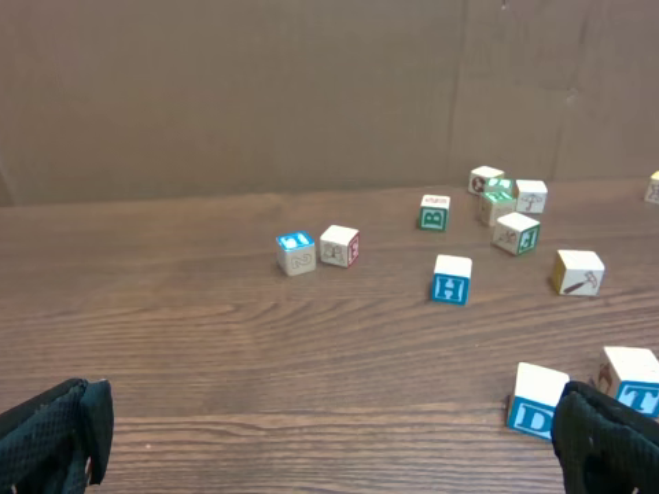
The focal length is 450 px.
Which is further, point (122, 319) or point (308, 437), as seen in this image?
point (122, 319)

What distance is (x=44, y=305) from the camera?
40.9 centimetres

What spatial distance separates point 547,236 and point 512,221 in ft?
0.189

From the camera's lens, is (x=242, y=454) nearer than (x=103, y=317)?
Yes

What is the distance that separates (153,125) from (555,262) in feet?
1.678

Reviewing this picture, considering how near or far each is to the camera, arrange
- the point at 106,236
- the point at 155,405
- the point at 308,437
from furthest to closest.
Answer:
1. the point at 106,236
2. the point at 155,405
3. the point at 308,437

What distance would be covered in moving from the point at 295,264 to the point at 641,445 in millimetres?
371

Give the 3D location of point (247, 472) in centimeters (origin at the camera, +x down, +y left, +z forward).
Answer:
(13.2, 4.8, 25.7)

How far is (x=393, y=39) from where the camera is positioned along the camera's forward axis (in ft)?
1.741

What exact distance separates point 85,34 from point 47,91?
0.098 metres

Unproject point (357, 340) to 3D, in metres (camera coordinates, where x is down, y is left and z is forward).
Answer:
(0.074, -0.022, 0.352)

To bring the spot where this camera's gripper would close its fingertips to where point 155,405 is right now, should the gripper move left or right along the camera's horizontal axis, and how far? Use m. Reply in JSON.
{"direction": "left", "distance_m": 0.116}

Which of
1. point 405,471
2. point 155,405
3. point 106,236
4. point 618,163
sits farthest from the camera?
point 618,163

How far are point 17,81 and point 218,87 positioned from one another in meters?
0.267

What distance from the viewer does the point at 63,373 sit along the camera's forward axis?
13.00 inches

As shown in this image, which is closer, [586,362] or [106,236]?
[586,362]

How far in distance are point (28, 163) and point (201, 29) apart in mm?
329

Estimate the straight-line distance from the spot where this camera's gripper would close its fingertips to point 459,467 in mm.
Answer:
202

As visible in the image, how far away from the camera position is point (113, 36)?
53.6 cm

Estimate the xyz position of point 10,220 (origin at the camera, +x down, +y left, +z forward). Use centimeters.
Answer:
(-3.5, 42.3, 57.3)

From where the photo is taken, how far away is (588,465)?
84mm

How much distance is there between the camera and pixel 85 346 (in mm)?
357

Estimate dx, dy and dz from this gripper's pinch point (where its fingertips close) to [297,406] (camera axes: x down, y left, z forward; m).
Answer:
(0.073, 0.018, 0.203)

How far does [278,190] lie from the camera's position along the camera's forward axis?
25.13 inches

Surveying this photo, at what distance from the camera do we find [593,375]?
315mm

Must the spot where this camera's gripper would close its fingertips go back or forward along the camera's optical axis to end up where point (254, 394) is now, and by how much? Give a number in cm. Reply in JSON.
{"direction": "forward", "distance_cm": 21.4}

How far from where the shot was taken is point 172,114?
585 millimetres
